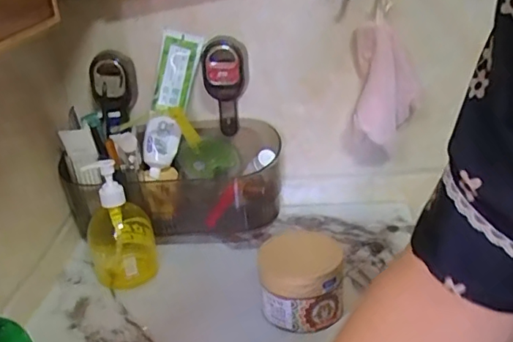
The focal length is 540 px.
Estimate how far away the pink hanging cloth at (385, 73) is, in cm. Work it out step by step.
Edge pixels: (380, 13), (382, 147)
Real size: about 17.7 cm
Size in the image = sqrt((382 - 380)^2 + (147 - 13)^2) = 134 px
Distance = focal length * real size / size in the image = 540 * 17.7 / 134 = 71.3 cm
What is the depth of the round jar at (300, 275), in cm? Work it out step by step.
Edge pixels: (300, 229), (300, 333)
Real size: about 11.9 cm
Size in the image = 333 - 229 = 104 px
Distance = focal length * real size / size in the image = 540 * 11.9 / 104 = 61.8 cm
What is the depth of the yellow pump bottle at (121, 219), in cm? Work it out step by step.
Edge pixels: (99, 160), (132, 289)
Real size: about 17.3 cm
Size in the image = sqrt((132 - 99)^2 + (289 - 160)^2) = 133 px
Distance = focal length * real size / size in the image = 540 * 17.3 / 133 = 70.2 cm
